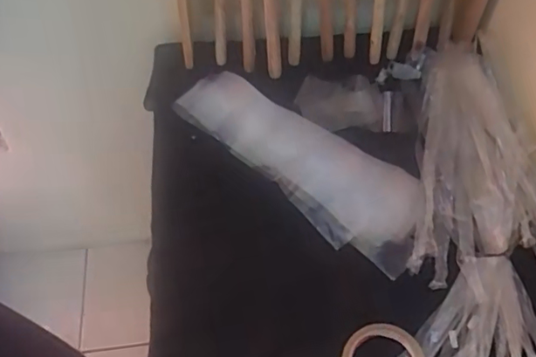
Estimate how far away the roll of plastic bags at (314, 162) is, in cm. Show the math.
Opposite edges: (175, 101), (413, 237)
Real size: about 39.2 cm
Size in pixels = sqrt((413 - 175)^2 + (237 - 101)^2) = 274 px
Focal length: about 560 px
Depth = focal length * real size / size in pixels = 560 * 39.2 / 274 = 80.1 cm
